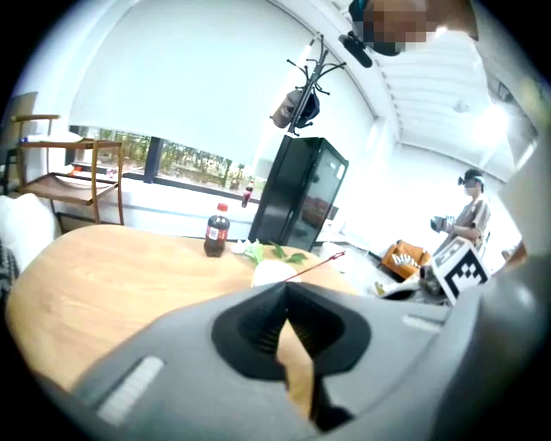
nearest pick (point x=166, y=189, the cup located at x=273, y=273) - The cup located at x=273, y=273.
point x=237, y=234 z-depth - 106 cm.
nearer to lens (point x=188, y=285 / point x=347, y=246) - Point x=188, y=285.
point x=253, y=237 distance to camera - 77 cm.
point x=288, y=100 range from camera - 59 cm.
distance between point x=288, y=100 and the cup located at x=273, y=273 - 86 cm.
